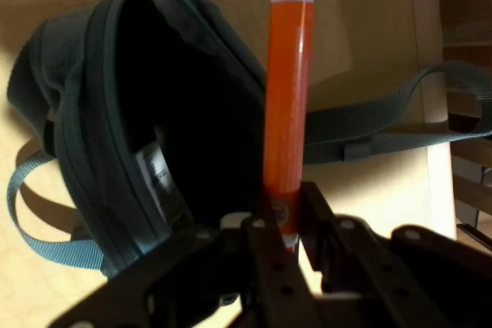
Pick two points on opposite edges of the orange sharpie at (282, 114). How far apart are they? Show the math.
Physical size ≈ 1.5 cm
Opposite edges: (265, 113), (305, 116)
Size in the image = √((305 - 265)² + (116 - 113)²) = 40 px
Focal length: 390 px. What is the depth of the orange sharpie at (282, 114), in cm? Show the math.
Distance from the camera = focal length × physical size / size in the image = 390 × 1.5 / 40 = 14.6 cm
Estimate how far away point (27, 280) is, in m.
0.361
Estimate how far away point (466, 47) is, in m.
0.332
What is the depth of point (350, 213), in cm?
33.5
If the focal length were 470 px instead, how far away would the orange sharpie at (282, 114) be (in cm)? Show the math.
Distance from the camera = focal length × physical size / size in the image = 470 × 1.5 / 40 = 17.6 cm
